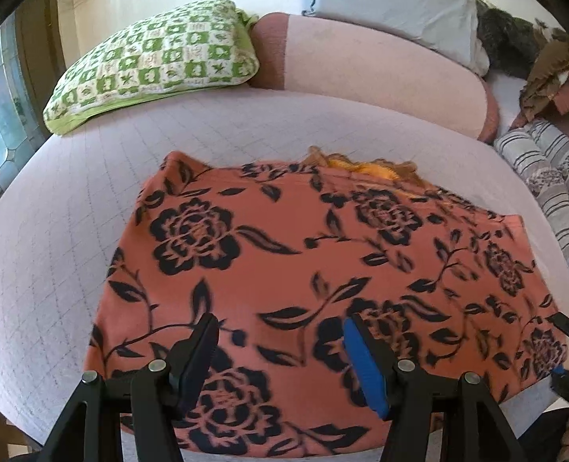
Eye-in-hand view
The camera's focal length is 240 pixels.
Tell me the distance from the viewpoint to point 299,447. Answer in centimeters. around 9.5 centimeters
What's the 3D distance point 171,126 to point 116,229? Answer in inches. around 9.2 inches
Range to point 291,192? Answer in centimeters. around 23.1 centimeters
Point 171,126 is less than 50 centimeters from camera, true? yes
